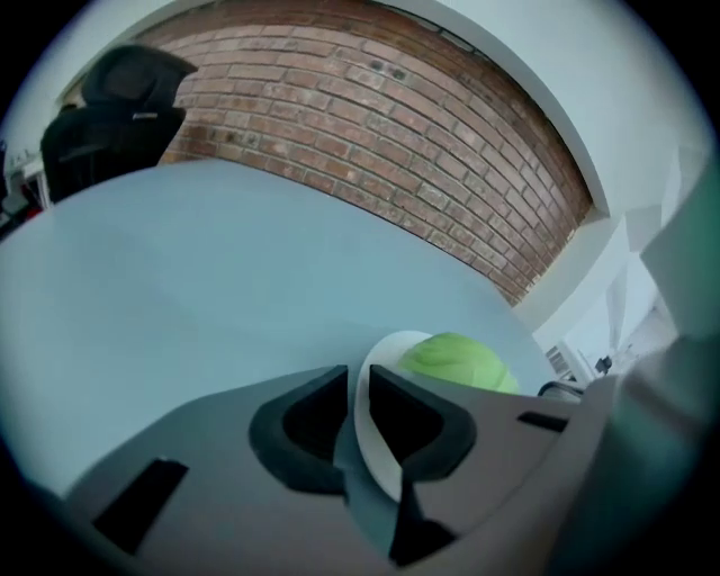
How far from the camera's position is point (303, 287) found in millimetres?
172

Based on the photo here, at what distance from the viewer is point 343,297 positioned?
7.39 inches

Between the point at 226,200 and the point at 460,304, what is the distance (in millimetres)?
483

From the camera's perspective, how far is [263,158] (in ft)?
1.413

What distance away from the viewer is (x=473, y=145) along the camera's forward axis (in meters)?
0.381

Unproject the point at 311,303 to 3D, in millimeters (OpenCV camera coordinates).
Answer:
(-48, 17, 162)

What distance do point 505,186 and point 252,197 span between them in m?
0.761

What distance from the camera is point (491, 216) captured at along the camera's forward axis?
1.660 feet

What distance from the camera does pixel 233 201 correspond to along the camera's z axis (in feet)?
0.793

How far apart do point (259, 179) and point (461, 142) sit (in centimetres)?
60.4

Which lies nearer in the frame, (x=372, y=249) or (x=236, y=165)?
(x=372, y=249)

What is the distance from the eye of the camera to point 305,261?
8.13 inches

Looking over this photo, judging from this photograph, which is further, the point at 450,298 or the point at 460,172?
the point at 460,172

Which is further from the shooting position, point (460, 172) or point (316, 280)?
point (460, 172)

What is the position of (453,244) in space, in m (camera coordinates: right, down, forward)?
(0.354, -0.156, 0.583)

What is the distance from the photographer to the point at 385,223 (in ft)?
1.682

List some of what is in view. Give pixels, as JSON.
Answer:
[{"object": "cabbage", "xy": [455, 362]}]

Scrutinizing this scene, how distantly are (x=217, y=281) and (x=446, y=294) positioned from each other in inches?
13.91
